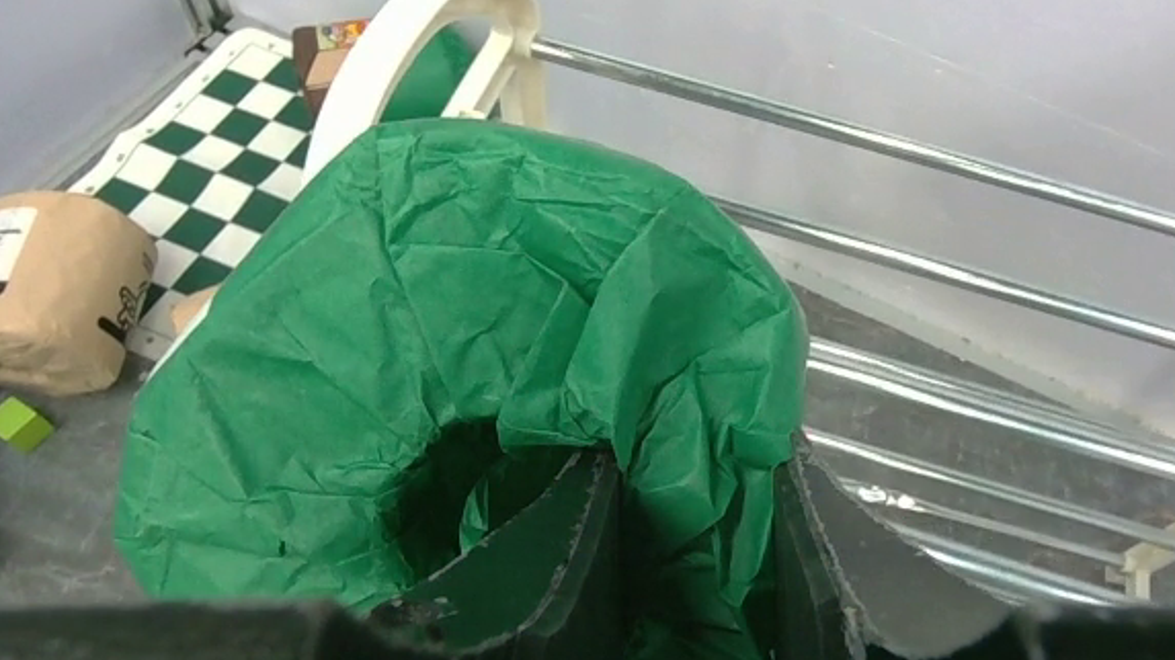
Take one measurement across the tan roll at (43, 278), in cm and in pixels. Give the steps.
True span ≈ 13.9 cm
Edge pixels: (10, 386), (71, 192)
Span in pixels = √((71 − 10)² + (386 − 192)²) = 203 px
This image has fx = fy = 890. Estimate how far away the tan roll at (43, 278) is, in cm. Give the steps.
Depth = focal length × true span / span in pixels = 890 × 13.9 / 203 = 60.9 cm
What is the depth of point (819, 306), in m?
0.752
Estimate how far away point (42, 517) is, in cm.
58.8
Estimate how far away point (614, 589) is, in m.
0.105
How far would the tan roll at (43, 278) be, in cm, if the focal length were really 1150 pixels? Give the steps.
Depth = focal length × true span / span in pixels = 1150 × 13.9 / 203 = 78.7 cm
